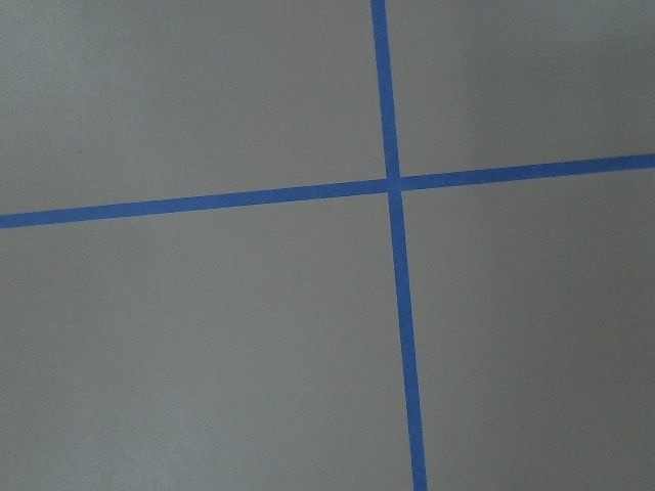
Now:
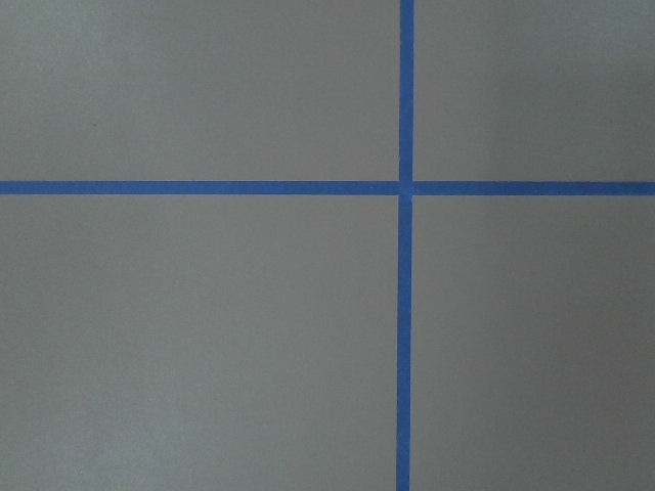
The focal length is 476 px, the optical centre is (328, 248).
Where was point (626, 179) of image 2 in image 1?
[613, 155]
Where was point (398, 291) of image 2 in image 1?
[396, 287]
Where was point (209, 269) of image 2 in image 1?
[206, 284]
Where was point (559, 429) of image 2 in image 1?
[570, 410]
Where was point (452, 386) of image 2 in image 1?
[459, 377]
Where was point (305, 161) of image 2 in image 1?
[291, 167]
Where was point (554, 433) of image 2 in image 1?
[565, 414]
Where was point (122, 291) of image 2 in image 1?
[122, 313]
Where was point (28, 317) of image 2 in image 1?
[32, 348]
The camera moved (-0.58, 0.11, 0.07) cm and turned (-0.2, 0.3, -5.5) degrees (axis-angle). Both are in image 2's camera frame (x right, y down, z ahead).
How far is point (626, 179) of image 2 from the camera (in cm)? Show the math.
In image 1: (613, 155)
Lens distortion: small
Without the rotation = (613, 155) rotated by (0.2, -0.3, 5.5) degrees = (617, 181)
Disparity in x = 617 − 626 = -9 px, too small to triangulate
Estimated depth ≈ 33.5 cm
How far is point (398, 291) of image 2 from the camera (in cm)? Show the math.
In image 1: (396, 287)
Lens distortion: small
Without the rotation = (396, 287) rotated by (0.2, -0.3, 5.5) degrees = (389, 292)
Disparity in x = 389 − 398 = -9 px, too small to triangulate
Estimated depth ≈ 34.3 cm
